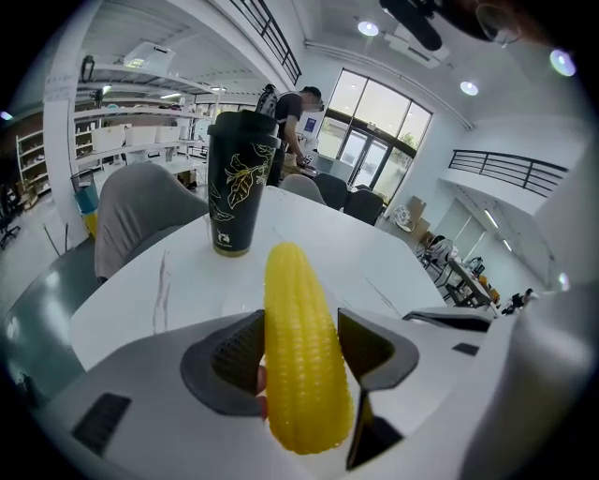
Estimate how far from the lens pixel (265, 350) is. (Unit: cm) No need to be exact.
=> I'd estimate 10 cm.
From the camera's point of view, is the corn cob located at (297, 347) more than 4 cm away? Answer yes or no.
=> yes
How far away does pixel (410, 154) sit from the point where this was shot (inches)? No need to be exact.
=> About 139 in from the camera.
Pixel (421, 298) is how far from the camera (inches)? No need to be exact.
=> I'd estimate 11 in.
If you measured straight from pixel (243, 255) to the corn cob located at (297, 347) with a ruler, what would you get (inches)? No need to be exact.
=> Around 7 in.
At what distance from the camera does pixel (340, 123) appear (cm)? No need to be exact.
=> Roughly 365 cm.
